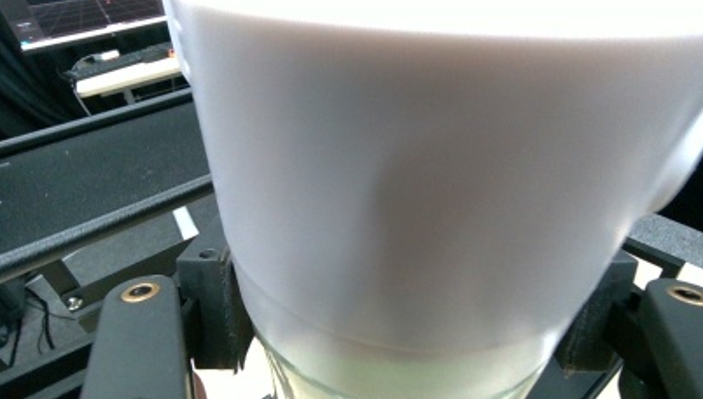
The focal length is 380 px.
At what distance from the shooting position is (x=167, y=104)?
7.83 inches

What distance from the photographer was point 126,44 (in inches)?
59.27

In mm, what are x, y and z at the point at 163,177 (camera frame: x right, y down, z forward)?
(-79, -9, 160)

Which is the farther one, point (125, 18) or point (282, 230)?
point (125, 18)

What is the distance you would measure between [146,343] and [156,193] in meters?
0.108

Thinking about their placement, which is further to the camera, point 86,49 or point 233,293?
point 86,49

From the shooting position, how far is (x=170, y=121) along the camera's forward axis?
0.624 ft

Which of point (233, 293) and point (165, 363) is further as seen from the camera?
point (233, 293)

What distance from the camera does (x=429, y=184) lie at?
4.2 cm

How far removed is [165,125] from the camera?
18.8cm

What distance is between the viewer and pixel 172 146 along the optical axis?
177 mm

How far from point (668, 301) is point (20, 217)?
0.642 feet

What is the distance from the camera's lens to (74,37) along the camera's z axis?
136.5cm

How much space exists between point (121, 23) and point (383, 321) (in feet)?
5.834

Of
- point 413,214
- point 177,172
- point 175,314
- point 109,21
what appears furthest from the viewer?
point 109,21

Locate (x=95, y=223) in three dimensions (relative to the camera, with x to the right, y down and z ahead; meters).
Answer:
(-0.095, 0.009, 0.140)

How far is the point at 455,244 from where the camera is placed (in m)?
0.046

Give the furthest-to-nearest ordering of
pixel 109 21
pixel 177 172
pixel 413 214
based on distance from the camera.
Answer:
pixel 109 21, pixel 177 172, pixel 413 214

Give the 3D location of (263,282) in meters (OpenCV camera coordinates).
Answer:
(-0.015, 0.014, 0.064)

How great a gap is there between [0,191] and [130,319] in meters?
0.138

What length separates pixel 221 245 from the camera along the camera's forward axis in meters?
0.081

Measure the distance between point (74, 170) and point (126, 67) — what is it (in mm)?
1418

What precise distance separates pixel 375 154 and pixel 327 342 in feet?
0.120
